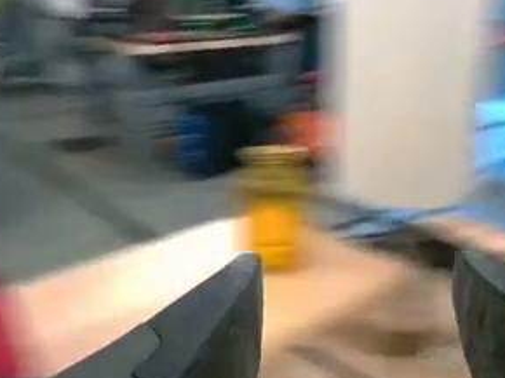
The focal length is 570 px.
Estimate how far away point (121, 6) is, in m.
3.650
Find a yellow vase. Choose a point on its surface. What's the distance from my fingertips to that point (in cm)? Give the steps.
Where the fingertips would meet: at (364, 278), depth ≈ 11.0 cm
Yellow vase: at (276, 176), depth ≈ 45.7 cm
Forward = object depth - fingertip depth = 45.7 - 11.0 = 34.7 cm
Right of the fingertips ≈ -3.9 cm
Down from the fingertips ≈ -2.1 cm
Distance = sqrt(forward^2 + right^2 + down^2) = sqrt(34.7^2 + (-3.9)^2 + (-2.1)^2) = 35.0 cm
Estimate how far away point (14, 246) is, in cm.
265.7
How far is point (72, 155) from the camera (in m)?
3.945
